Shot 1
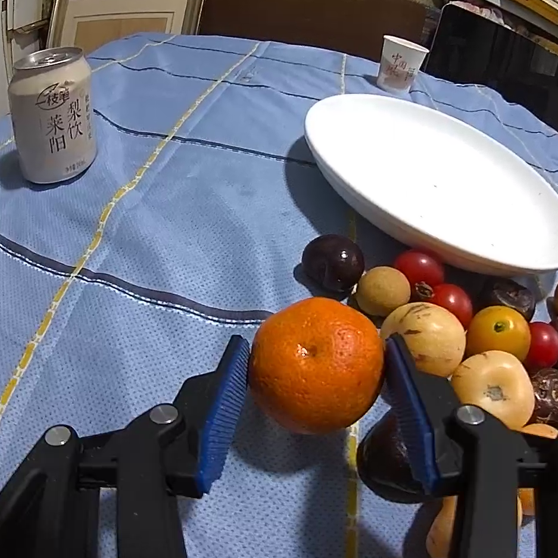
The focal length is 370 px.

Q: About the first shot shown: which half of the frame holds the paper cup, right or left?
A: Right.
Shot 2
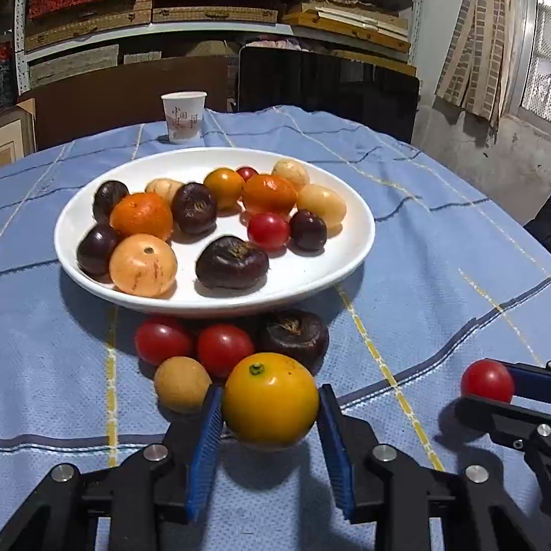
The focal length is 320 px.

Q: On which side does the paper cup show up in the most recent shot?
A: Left.
